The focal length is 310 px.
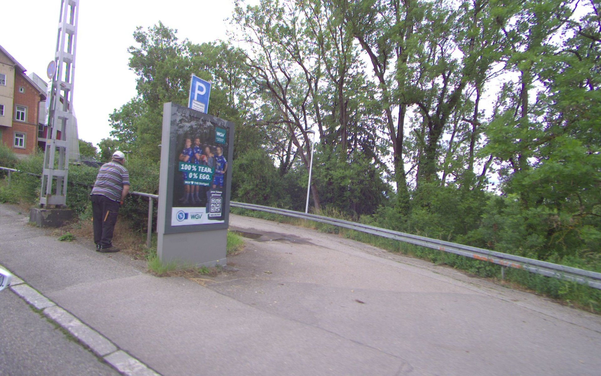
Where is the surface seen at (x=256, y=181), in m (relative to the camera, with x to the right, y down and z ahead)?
(-3.21, -1.04, 22.05)

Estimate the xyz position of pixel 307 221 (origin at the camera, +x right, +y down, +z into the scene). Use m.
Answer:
(0.33, 1.32, 17.12)

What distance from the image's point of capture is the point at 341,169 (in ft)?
79.6

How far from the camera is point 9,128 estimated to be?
38.7 meters

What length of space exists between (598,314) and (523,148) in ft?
18.4

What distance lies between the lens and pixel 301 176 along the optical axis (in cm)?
2699

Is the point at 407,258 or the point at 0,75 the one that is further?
the point at 0,75

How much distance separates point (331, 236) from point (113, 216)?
10203 millimetres

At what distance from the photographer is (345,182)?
71.6 ft

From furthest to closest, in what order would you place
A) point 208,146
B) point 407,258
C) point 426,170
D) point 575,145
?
1. point 426,170
2. point 407,258
3. point 575,145
4. point 208,146

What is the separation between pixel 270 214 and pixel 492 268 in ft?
42.2

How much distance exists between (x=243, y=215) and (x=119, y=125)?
184 ft

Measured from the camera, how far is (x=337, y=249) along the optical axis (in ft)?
34.0

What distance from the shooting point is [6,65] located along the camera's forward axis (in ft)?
122

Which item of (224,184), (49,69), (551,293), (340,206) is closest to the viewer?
(224,184)

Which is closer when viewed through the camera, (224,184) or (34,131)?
(224,184)

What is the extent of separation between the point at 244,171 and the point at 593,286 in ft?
63.7

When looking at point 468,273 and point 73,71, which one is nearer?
point 73,71

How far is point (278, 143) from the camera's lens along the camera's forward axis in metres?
36.4

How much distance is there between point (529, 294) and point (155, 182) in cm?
844

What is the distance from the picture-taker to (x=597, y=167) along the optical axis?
324 inches

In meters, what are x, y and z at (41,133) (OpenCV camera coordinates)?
(-41.22, -9.62, 48.88)

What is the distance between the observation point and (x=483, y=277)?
27.8 feet
